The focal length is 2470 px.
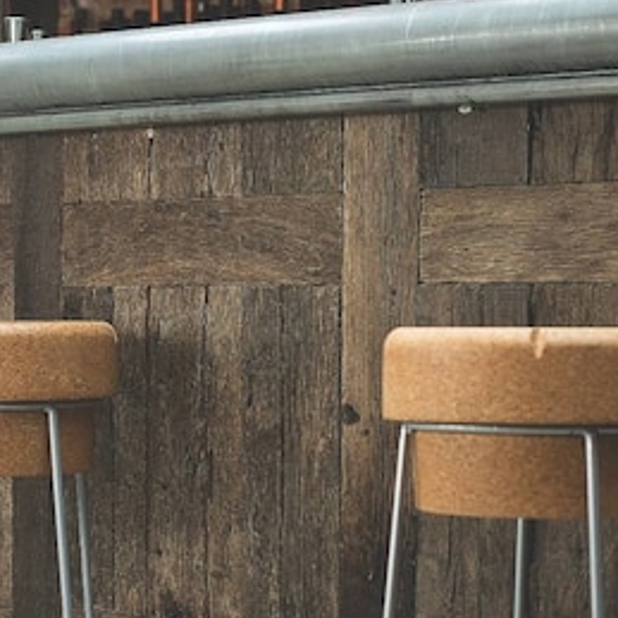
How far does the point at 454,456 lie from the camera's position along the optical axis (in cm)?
257

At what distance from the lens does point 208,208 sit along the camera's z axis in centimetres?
337

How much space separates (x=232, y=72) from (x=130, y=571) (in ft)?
2.45

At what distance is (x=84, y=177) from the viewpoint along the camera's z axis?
11.6 ft

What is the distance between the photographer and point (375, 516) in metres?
3.16

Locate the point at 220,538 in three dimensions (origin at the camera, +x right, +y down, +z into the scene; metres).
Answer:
(-0.12, 0.31, 3.35)

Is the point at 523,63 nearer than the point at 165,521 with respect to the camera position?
Yes

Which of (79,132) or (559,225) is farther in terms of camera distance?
(79,132)

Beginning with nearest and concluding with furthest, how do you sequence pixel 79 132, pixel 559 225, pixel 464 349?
pixel 464 349
pixel 559 225
pixel 79 132

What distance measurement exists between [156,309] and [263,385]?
0.23 meters

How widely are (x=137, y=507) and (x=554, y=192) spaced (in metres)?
0.84

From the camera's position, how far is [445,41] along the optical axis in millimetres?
2972

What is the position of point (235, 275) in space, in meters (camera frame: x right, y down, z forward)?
(-0.10, -0.05, 3.33)

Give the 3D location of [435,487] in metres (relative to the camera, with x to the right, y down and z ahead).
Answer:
(0.13, 0.19, 2.59)

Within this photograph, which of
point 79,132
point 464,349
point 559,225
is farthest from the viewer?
point 79,132

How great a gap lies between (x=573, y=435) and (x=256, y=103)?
34.8 inches

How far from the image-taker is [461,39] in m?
2.96

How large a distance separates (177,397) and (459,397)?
0.96m

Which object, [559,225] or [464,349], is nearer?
[464,349]

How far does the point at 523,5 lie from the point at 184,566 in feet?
3.18

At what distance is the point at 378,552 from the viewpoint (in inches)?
124

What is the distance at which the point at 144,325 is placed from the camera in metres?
3.46

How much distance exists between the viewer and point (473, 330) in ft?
8.25
